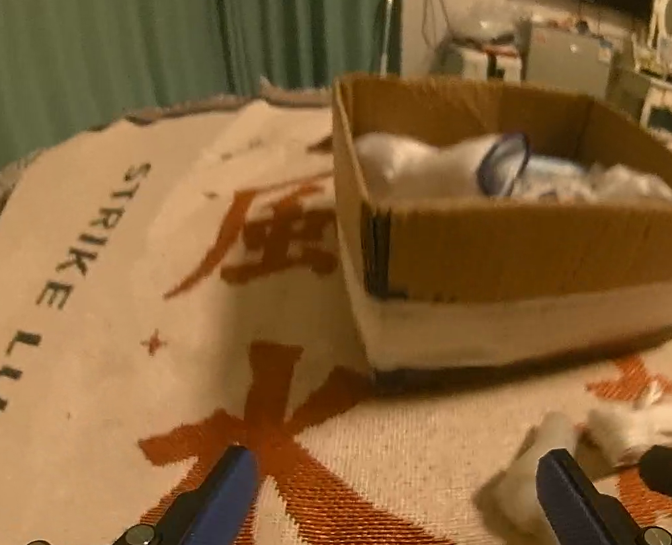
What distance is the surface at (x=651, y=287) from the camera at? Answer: 6.1 in
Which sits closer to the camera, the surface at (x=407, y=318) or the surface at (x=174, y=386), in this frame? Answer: the surface at (x=407, y=318)
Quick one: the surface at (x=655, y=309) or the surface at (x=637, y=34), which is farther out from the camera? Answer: the surface at (x=637, y=34)
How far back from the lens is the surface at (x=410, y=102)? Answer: 10.8 in
